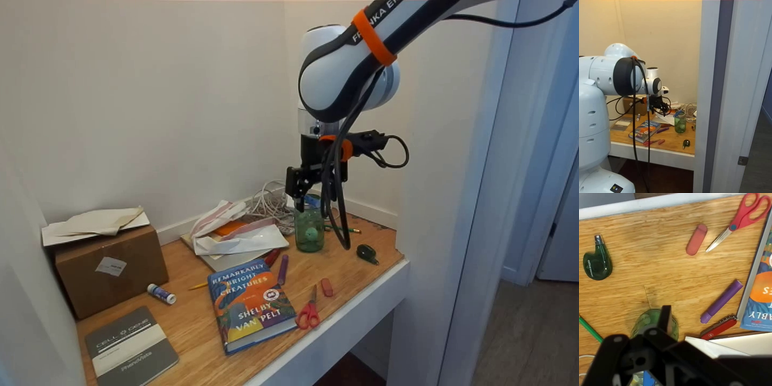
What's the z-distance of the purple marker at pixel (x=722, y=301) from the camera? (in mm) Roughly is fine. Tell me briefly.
Roughly 397 millimeters from the viewpoint.
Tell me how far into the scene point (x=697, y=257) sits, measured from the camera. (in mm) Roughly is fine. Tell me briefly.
Close to 378 millimeters.
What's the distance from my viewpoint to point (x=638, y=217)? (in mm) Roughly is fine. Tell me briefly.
Close to 356 millimeters.
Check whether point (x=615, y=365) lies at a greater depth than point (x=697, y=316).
No
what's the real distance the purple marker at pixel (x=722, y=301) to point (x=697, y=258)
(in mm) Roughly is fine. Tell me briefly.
Roughly 103 millimeters in a straight line.
